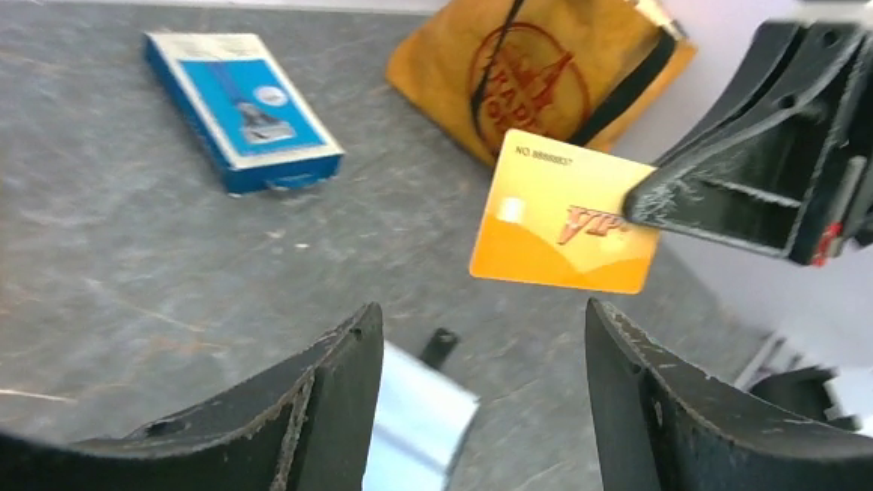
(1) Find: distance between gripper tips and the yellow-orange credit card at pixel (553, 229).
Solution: Approximately 8.0 cm.
